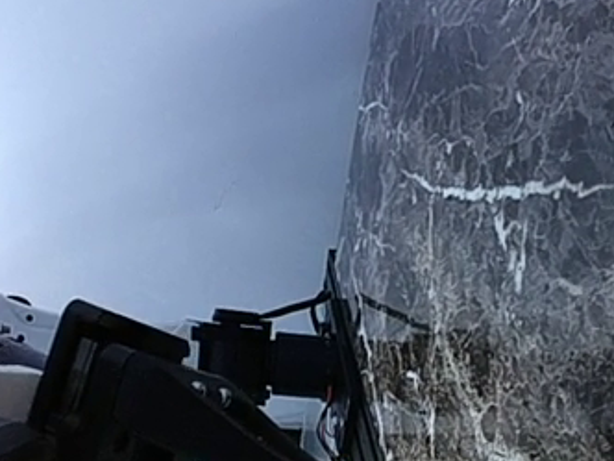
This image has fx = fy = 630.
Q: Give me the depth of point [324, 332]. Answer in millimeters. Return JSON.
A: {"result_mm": 646}
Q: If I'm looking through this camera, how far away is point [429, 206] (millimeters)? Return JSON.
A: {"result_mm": 374}
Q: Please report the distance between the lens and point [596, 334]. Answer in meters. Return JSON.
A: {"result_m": 0.174}
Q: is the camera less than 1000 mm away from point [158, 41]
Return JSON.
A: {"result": true}
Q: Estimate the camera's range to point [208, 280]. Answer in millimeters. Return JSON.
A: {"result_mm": 800}
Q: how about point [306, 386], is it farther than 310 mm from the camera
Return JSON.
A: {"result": true}
